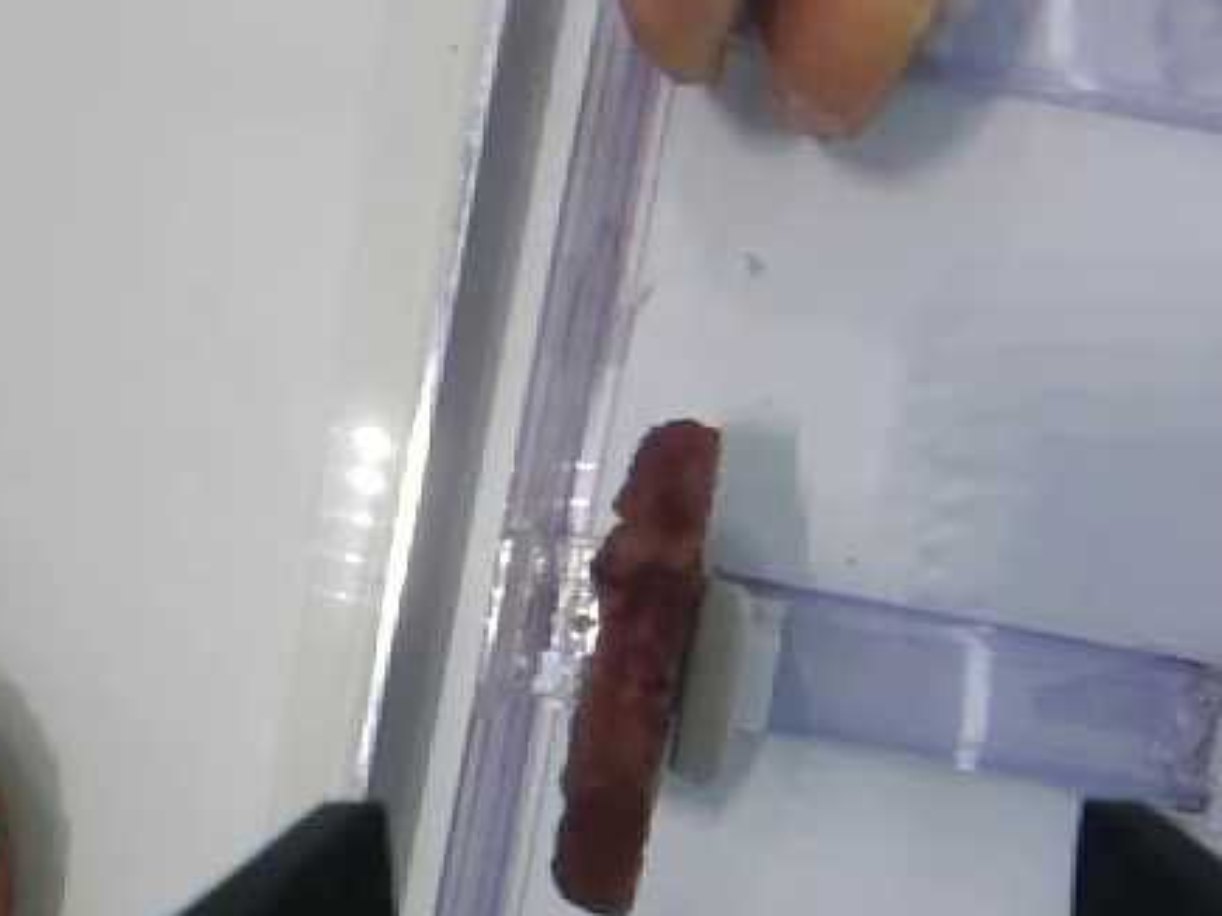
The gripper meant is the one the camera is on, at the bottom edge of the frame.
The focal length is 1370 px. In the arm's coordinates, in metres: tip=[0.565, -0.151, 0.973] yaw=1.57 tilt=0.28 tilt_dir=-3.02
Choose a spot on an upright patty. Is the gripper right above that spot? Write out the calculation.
Upright patty: pixel (630, 709)
Going straight down, the gripper lands at: (751, 665)
Error right in the image ≈ -0.018 m
Error up in the image ≈ 0.000 m
Image right, in the arm's axes = (cos(yaw), sin(yaw)) = (cos(1.57), sin(1.57)) = (0.001, 1.000)
Image up, in the arm's axes = (-sin(yaw), cos(yaw)) = (-1.000, 0.001)
Move = error right × image right + error up × image up = -0.018 × (0.001, 1.000) + 0.000 × (-1.000, 0.001) = (0.000, -0.018) m
Goal = tip + move = (0.565, -0.151) + (0.000, -0.018) = (0.565, -0.169) m
Length of the move = √(0.000² + (-0.018)²) = 0.018 m
Lined up (within 0.02 m)? 0.018 < 0.02, so yes
